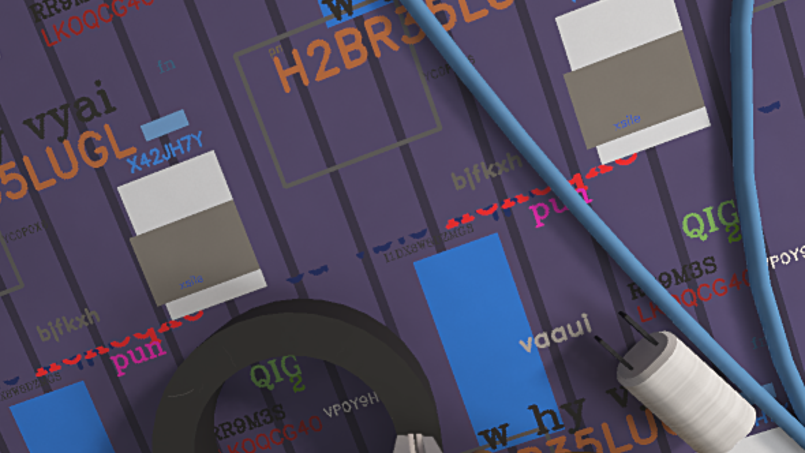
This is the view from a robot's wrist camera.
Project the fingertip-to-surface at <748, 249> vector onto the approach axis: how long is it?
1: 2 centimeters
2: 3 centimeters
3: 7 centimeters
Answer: 3
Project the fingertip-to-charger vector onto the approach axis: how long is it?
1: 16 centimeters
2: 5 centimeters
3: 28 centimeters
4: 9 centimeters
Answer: 2
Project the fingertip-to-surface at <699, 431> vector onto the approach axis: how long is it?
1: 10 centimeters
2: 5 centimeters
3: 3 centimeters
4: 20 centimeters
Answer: 2
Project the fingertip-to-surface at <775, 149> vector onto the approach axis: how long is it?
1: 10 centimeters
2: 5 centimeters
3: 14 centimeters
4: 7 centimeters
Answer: 4
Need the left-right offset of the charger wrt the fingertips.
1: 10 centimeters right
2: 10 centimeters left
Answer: 1
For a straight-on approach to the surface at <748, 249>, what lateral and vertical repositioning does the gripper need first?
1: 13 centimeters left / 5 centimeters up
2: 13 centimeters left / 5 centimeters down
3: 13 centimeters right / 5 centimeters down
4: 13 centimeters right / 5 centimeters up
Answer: 4
